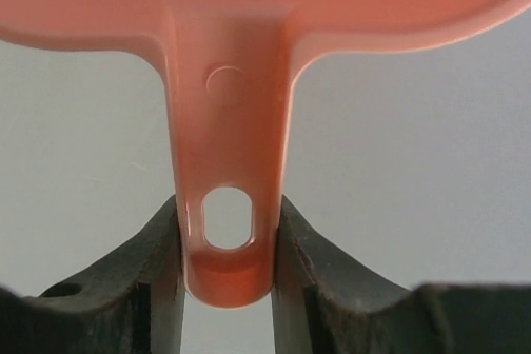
### How wide is the pink dustpan handle at (228, 78), for grasping purposes? [cm]
2.5 centimeters.

